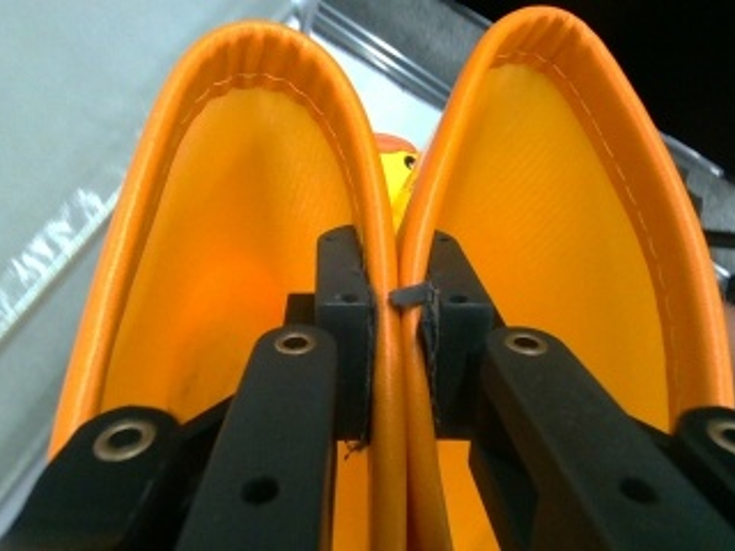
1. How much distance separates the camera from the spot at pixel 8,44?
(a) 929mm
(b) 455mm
(b)
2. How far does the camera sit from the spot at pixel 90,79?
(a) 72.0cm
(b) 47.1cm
(b)
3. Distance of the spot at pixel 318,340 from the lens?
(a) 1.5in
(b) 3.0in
(b)
